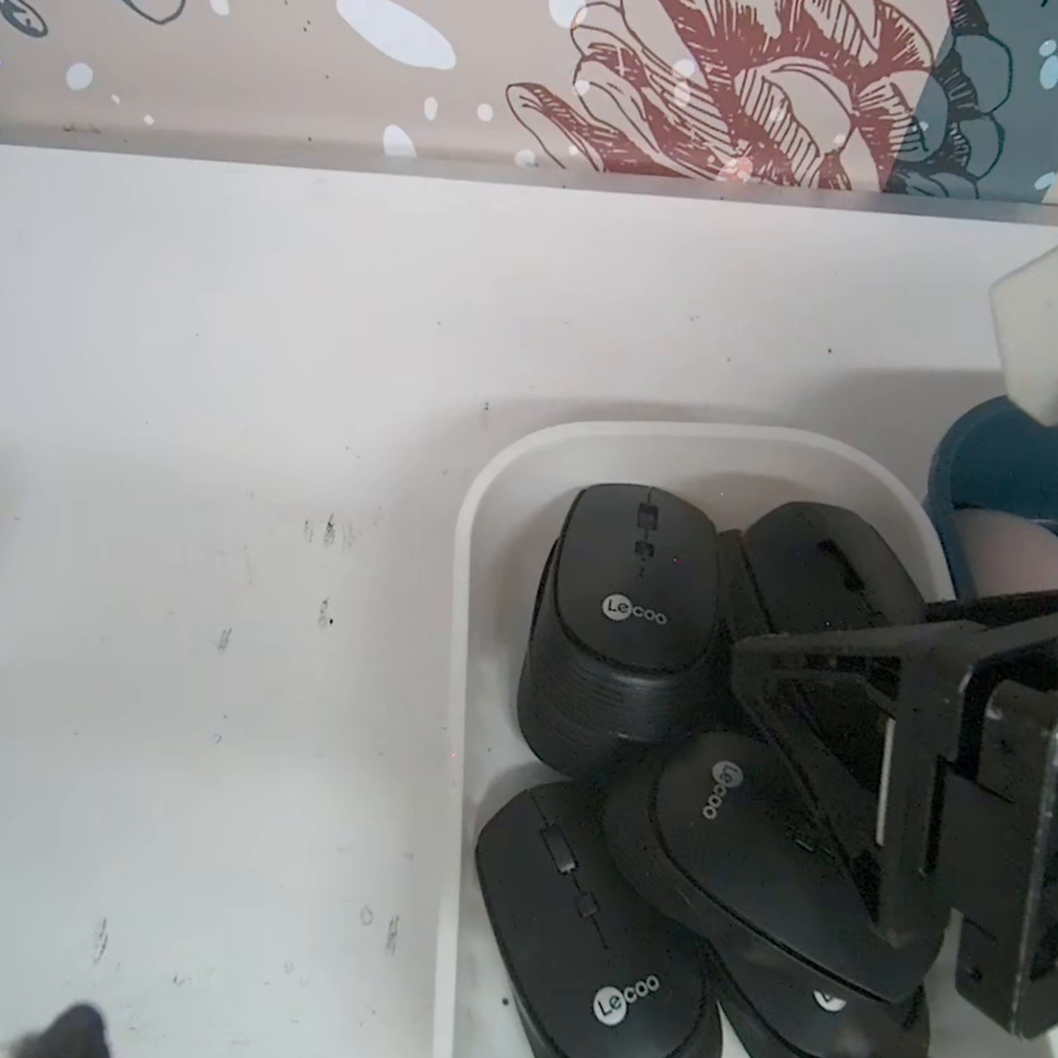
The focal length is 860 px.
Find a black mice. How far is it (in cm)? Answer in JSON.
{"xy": [625, 631], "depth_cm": 27.2}
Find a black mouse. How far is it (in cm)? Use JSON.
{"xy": [608, 971], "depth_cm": 25.6}
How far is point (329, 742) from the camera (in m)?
0.324
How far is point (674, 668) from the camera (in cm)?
26.9
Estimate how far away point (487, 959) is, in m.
0.286
